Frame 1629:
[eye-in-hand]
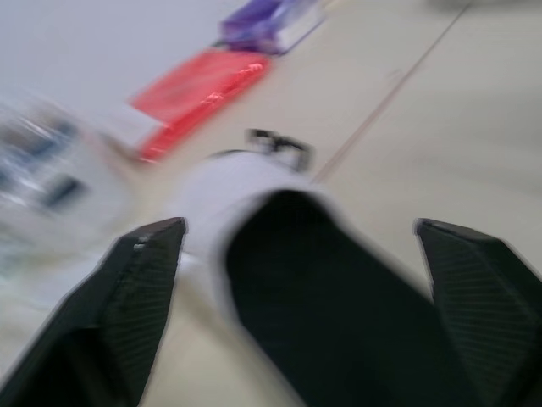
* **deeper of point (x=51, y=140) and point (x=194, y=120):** Point (x=194, y=120).
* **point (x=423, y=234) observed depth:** 0.10 m.
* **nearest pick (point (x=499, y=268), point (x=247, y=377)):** Point (x=499, y=268).
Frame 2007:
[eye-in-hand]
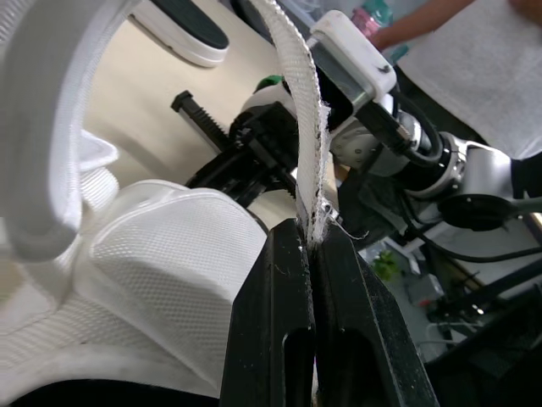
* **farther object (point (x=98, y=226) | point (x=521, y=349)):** Point (x=521, y=349).
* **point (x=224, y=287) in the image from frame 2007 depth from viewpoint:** 0.11 m.
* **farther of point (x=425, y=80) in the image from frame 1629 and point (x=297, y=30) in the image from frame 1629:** Point (x=297, y=30) in the image from frame 1629.
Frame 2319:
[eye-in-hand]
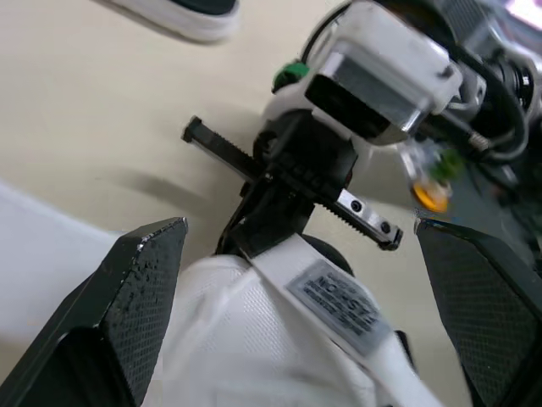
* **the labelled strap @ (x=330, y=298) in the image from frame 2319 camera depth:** 0.12 m.
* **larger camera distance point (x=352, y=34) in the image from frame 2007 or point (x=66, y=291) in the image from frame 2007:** Point (x=352, y=34) in the image from frame 2007.
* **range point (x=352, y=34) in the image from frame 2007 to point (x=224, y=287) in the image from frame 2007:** 0.13 m.
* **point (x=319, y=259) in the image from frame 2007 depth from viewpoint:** 0.07 m.
